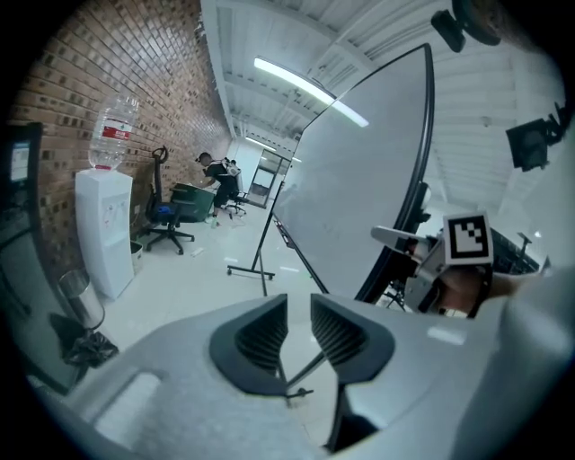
1. how far away is point (287, 121) from the camera in this shot
[meters] Digits only.
2.76
2. Camera-wise, point (224, 134) or point (290, 294), which is closer?
point (290, 294)
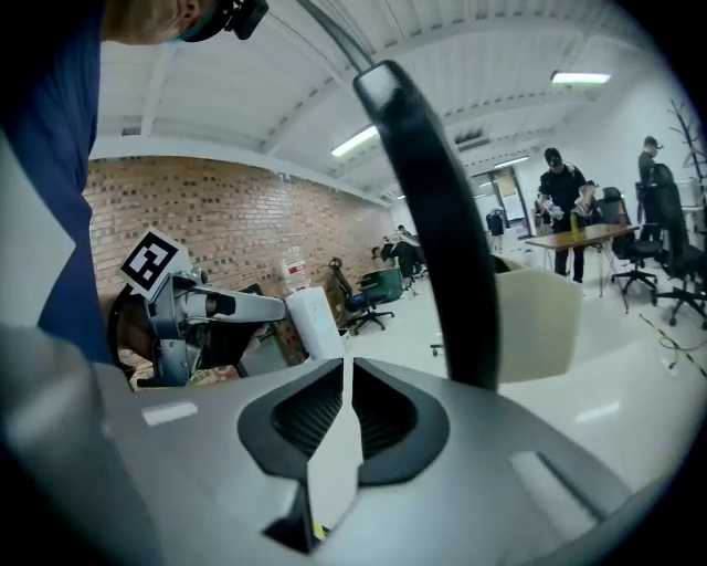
3. how far away is point (373, 254) from the camera in this shot
[meters] Digits only.
3.46
4. Camera-wise, point (220, 273) or point (239, 220), which is closer?
point (220, 273)
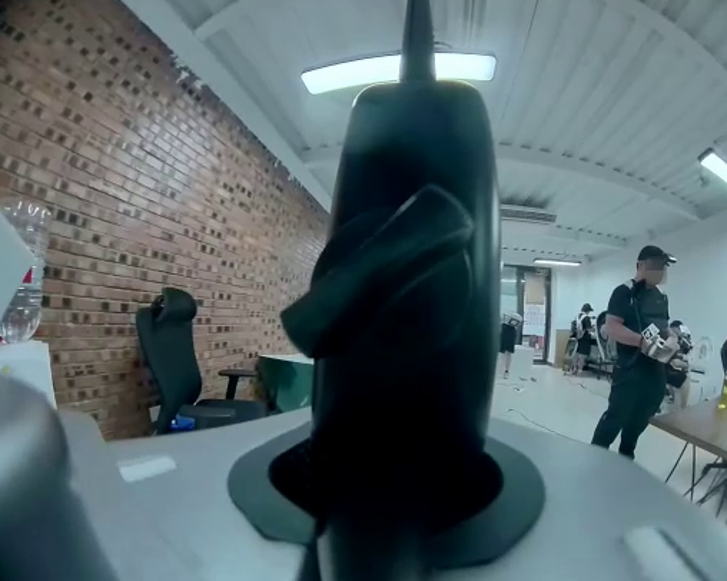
5. how far away is point (258, 252) from the camera in this shot
[meters] Digits only.
1.66
6. Camera-wise, point (201, 291) or point (561, 365), which is closer?
point (201, 291)
